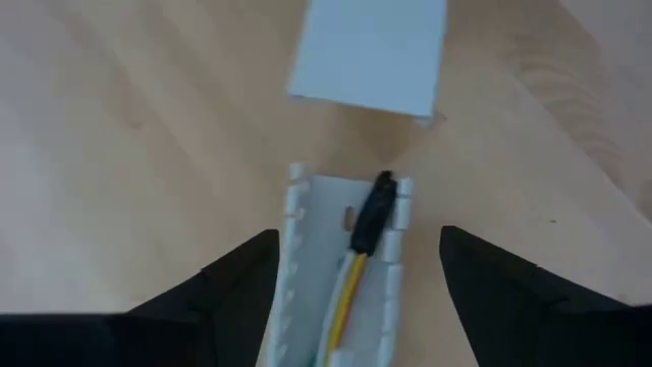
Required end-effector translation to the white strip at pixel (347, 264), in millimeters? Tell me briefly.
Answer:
About 0 mm left, 44 mm down and 56 mm forward.
